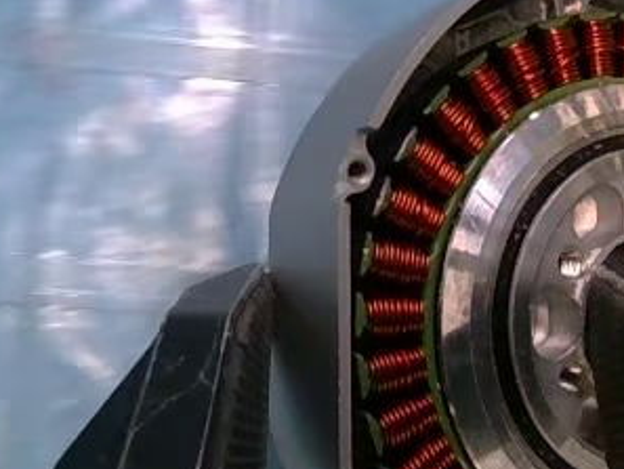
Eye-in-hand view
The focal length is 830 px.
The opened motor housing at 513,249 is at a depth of 99 mm.
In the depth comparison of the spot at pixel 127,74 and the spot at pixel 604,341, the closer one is the spot at pixel 604,341.
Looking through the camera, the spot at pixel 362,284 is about 99 mm away.
